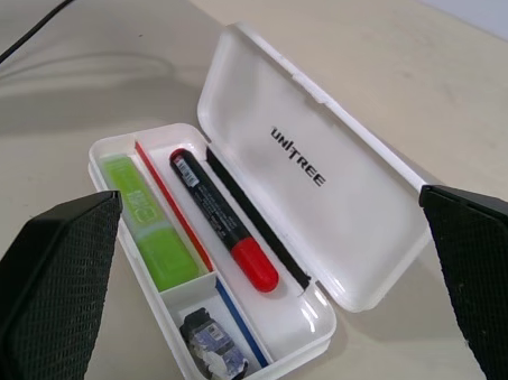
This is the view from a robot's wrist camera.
If a sheet slid horizontally across the camera's lens and covered the lime-green highlighter at (172, 266) before the lid at (334, 193), which side did it come in from, left or right?
Left
When carrying the lid at (334, 193) past obstacles, does the arm need less clearance than with the lime-green highlighter at (172, 266)?
No
If I put my fingers on the left side of the lime-green highlighter at (172, 266), from the camera's view, are they between the lime-green highlighter at (172, 266) and the lid at (334, 193)?
No
